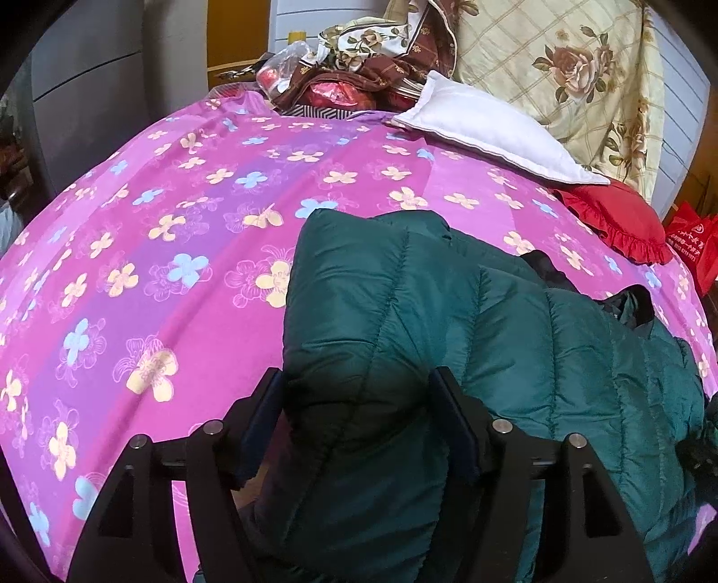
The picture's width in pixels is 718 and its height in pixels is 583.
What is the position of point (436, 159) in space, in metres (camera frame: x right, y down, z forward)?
(0.118, -0.216, 0.370)

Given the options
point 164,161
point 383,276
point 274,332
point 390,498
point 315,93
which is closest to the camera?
point 390,498

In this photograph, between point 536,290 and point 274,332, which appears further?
point 274,332

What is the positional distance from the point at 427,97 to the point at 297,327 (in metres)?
0.62

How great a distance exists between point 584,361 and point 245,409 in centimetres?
15.4

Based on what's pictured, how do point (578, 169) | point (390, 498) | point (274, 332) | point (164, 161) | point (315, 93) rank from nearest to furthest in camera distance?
point (390, 498) → point (274, 332) → point (164, 161) → point (578, 169) → point (315, 93)

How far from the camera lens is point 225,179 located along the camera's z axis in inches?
11.08

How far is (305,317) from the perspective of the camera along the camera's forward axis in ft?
0.36

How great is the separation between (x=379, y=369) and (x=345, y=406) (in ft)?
0.06

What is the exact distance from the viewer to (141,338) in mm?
144

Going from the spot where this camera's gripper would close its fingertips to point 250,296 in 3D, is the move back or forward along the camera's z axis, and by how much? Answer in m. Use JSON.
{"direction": "forward", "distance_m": 0.046}

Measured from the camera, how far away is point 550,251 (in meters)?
0.26

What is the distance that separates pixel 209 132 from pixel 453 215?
43.8 centimetres

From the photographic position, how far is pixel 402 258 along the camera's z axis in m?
0.12

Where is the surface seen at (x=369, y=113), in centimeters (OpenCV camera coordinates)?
(2.4, -43.1, 53.0)

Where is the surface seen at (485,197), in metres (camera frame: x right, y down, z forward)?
(0.162, -0.132, 0.310)

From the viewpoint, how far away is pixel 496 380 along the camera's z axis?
103 millimetres

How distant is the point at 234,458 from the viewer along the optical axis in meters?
0.06

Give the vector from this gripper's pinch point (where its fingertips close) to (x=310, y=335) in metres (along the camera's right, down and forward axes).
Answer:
(-0.019, -0.021, -0.024)

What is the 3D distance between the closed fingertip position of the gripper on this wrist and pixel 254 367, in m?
0.06

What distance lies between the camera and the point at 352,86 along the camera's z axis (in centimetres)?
53.3

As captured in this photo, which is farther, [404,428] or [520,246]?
[520,246]

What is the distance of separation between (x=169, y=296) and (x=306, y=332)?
135 millimetres

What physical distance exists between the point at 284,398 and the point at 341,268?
0.194 ft

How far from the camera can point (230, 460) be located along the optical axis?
2.40 inches

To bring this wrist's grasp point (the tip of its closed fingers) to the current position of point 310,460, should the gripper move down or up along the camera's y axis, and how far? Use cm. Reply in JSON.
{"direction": "down", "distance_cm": 2.1}
